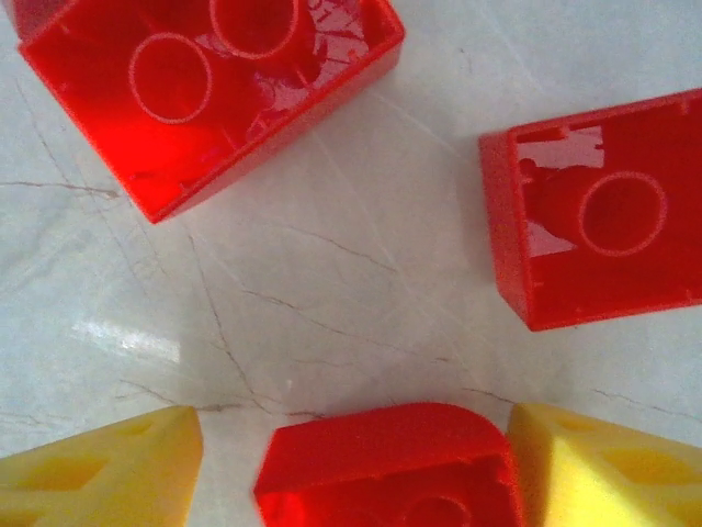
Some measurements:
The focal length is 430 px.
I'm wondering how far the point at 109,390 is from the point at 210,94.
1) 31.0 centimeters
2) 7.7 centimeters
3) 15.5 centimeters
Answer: 2) 7.7 centimeters
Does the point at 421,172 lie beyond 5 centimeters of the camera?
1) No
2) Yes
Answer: 2) Yes
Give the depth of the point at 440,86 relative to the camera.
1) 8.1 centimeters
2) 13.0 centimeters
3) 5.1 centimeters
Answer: 1) 8.1 centimeters
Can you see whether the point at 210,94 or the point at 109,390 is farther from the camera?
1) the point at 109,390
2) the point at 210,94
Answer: 1) the point at 109,390
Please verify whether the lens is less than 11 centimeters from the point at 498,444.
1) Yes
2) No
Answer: 1) Yes
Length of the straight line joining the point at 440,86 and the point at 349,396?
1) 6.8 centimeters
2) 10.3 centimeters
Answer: 1) 6.8 centimeters
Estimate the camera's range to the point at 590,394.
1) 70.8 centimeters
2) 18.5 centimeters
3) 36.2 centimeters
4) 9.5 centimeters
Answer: 4) 9.5 centimeters
